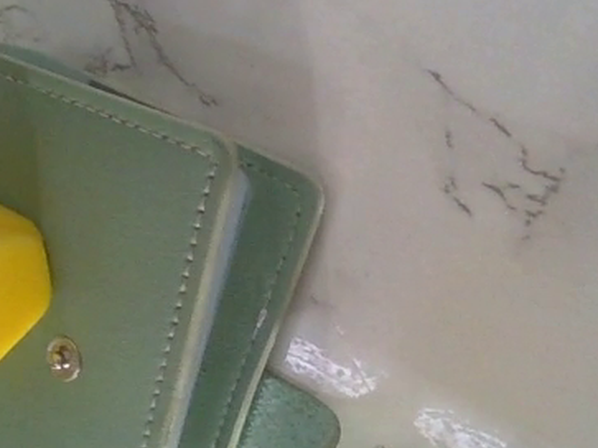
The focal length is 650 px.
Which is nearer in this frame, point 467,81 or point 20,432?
point 467,81

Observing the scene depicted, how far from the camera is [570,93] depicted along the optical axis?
97 mm

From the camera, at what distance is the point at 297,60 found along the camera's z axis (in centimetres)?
11.5

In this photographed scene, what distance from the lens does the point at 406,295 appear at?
11.3cm

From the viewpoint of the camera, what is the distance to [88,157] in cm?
11.1

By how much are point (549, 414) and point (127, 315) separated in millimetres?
72

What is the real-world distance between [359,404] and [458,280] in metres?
0.031

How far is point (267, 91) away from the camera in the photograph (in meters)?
0.119

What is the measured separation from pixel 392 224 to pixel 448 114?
2.0 centimetres

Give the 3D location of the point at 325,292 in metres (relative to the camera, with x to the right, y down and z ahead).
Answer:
(0.005, 0.013, 0.120)

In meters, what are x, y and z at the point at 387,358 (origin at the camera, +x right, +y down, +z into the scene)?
(0.016, 0.024, 0.116)

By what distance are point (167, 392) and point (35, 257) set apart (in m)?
0.033

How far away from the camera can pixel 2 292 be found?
0.105 meters

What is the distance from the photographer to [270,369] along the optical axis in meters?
0.128

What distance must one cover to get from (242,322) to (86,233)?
0.033m

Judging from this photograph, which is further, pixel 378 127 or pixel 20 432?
pixel 20 432

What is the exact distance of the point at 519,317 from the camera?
105 mm

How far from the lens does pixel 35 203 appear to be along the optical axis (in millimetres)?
119

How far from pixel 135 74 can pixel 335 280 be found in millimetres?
58

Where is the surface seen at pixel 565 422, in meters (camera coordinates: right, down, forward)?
(0.042, 0.032, 0.104)
